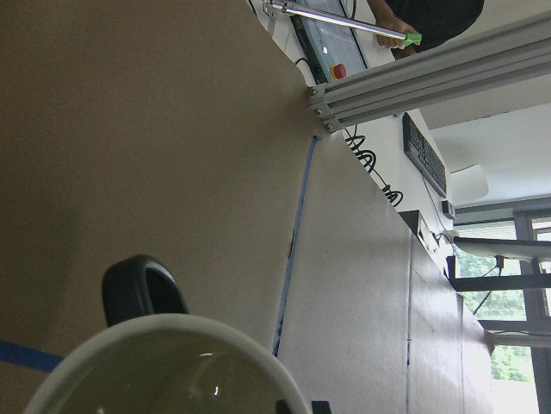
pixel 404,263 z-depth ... 56.5 centimetres
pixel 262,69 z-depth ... 41.2 centimetres
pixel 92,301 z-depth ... 25.2 centimetres
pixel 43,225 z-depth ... 24.0 centimetres
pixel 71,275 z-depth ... 24.6 centimetres
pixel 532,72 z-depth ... 40.5 centimetres
